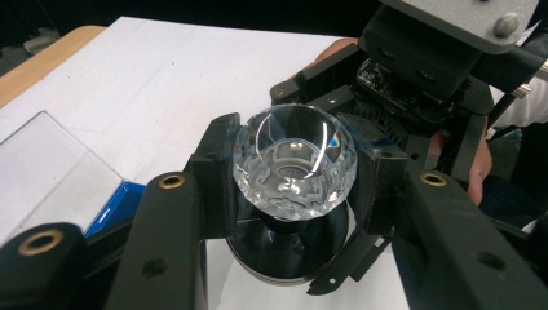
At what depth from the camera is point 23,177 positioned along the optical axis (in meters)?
0.212

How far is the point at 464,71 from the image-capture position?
0.098 metres

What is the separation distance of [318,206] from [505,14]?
0.244ft

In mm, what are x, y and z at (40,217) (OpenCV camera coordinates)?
(-210, 56, 250)

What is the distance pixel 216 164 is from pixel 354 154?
0.042 metres

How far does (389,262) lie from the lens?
222mm

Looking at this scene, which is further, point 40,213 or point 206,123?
point 206,123

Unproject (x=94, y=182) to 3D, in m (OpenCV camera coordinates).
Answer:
(-0.177, 0.027, 0.275)

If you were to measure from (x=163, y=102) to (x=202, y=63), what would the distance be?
0.097 metres

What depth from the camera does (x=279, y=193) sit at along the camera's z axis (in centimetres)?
8.2

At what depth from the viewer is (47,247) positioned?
0.056 m

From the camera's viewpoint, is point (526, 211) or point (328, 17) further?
point (328, 17)

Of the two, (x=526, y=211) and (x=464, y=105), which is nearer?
(x=464, y=105)

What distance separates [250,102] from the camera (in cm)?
35.5

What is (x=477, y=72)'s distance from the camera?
0.108 m

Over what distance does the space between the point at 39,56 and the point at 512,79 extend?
1.989ft

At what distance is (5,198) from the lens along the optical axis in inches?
8.42
